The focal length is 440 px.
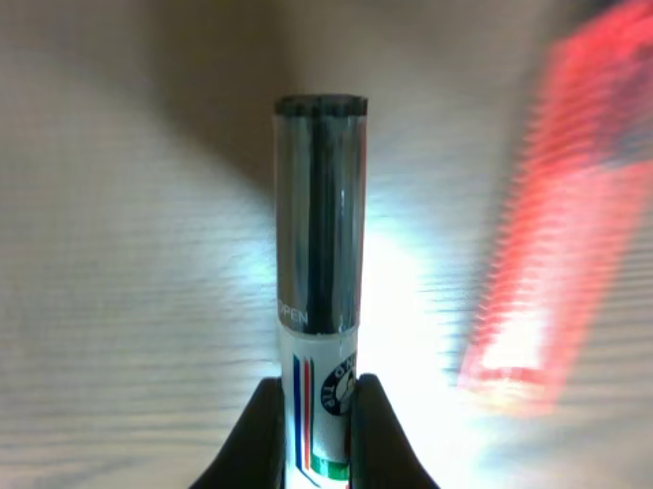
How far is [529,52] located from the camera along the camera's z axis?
114mm

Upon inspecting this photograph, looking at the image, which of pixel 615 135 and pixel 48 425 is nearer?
pixel 615 135

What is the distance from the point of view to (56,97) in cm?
11.1

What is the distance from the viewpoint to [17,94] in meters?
0.11

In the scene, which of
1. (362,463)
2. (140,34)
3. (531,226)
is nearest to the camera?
(362,463)

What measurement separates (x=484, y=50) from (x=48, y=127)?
0.12 metres

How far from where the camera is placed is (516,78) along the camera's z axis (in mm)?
117

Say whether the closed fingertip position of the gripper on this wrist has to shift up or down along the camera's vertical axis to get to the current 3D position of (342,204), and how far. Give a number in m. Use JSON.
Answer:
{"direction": "up", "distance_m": 0.040}

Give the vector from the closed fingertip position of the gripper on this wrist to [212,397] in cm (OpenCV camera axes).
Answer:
(-3.6, 2.1, 6.2)

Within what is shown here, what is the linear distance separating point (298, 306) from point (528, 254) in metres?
0.09

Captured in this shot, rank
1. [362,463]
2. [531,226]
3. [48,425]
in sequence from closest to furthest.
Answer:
1. [362,463]
2. [531,226]
3. [48,425]

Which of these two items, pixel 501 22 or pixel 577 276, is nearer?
pixel 501 22

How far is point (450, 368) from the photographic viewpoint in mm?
158

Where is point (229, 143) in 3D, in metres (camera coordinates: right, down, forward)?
(-0.027, -0.027, 0.119)

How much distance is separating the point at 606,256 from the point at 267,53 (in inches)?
4.68

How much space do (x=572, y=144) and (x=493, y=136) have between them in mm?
22

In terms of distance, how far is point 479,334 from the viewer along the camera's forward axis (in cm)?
15.1

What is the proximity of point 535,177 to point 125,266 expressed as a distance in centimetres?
12.4

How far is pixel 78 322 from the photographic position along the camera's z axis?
0.459ft

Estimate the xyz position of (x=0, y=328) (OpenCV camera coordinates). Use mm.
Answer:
(-107, 28, 139)

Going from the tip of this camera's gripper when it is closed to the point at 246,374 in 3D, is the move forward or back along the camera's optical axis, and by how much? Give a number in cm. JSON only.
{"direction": "forward", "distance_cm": 5.8}

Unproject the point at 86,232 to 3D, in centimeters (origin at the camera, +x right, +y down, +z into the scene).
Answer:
(-7.1, -0.3, 12.7)

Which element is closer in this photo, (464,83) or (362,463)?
(362,463)

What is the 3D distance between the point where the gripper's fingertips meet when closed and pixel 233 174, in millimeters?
64

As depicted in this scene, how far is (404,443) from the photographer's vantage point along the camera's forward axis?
66 millimetres

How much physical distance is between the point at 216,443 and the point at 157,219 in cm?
9.3

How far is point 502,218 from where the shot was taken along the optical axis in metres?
0.13
